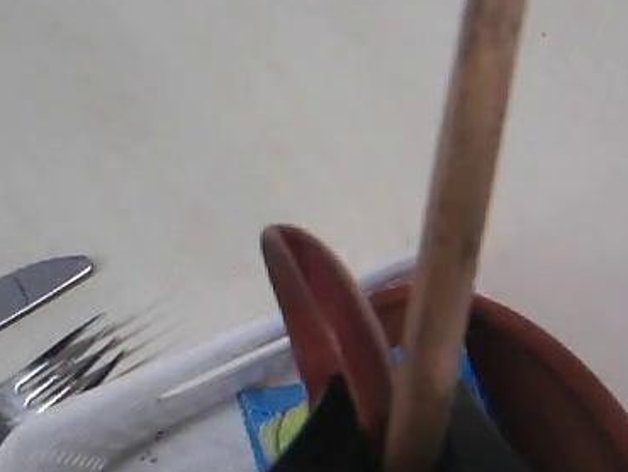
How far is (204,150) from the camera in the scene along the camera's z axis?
0.35m

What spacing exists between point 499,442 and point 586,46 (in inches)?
12.53

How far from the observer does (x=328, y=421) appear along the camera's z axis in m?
0.10

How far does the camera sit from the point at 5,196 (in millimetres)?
342

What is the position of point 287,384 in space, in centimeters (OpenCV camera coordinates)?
(-0.9, 5.3, 29.9)

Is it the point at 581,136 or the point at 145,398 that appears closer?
the point at 145,398

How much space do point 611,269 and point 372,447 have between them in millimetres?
278

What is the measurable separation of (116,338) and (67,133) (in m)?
0.09

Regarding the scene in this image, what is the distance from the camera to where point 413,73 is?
36.8cm

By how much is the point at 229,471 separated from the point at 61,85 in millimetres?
172

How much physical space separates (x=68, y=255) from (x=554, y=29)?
234 millimetres

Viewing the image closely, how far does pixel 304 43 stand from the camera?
369 millimetres

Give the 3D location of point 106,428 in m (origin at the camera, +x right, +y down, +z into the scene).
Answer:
(-0.062, 0.058, 0.259)

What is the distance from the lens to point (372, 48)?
37.1 centimetres

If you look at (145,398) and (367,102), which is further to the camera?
(367,102)

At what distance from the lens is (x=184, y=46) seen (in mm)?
365

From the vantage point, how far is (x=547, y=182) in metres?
0.36

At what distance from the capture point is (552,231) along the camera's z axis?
353mm

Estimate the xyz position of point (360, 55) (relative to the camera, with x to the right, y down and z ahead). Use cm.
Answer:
(2.1, -8.0, 36.9)

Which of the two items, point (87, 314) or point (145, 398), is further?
point (87, 314)
